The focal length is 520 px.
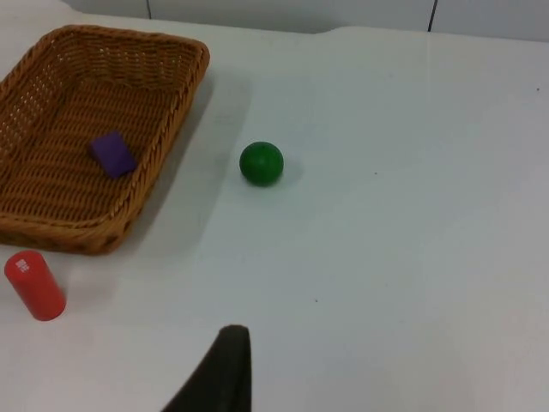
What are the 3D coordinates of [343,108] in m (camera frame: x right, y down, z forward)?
(0.083, -0.134, 0.622)

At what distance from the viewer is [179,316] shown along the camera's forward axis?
43.5 cm

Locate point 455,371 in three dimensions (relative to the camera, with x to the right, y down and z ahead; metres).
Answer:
(0.140, 0.115, 0.404)

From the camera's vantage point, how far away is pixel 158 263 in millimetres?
471

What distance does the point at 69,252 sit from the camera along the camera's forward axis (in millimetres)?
473

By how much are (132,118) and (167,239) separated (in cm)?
18.7

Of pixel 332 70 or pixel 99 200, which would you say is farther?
pixel 332 70

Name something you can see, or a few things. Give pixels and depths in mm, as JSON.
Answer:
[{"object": "red cylinder", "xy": [34, 285], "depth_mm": 400}, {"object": "green ball", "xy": [262, 162], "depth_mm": 511}, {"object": "basket", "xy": [184, 94], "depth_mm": 548}, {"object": "block", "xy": [114, 155], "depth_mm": 518}]

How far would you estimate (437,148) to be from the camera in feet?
1.886

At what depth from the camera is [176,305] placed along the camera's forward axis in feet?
1.449

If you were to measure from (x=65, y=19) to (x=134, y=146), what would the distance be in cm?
31.5

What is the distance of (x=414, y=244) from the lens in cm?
48.6

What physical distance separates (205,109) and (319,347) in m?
0.331

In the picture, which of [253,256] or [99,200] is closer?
[253,256]

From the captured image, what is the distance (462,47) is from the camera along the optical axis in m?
0.710

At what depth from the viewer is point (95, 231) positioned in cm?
42.4

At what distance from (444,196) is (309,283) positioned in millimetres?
176

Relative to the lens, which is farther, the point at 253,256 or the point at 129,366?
the point at 253,256
